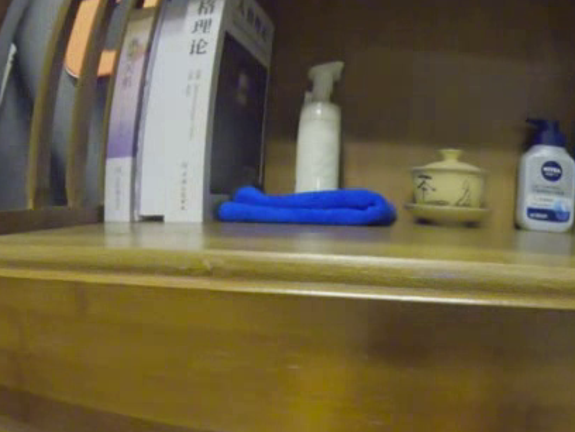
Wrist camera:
the folded blue cloth @ (x=306, y=206) vs the countertop @ (x=382, y=268) nearer camera	the countertop
the surface at (x=124, y=374) vs the back stand books @ (x=183, y=99) nearer camera	the surface at (x=124, y=374)
the lidded cup @ (x=447, y=187) vs the white pump bottle @ (x=319, y=127) nearer camera	the lidded cup
the surface at (x=399, y=418) vs the surface at (x=343, y=26) nearer camera	the surface at (x=399, y=418)
the surface at (x=34, y=315) vs the surface at (x=454, y=411) nearer camera	the surface at (x=454, y=411)
the surface at (x=427, y=261) vs the surface at (x=152, y=10) nearer camera	the surface at (x=427, y=261)
dist the countertop @ (x=382, y=268) to the surface at (x=152, y=10)	15.0 in
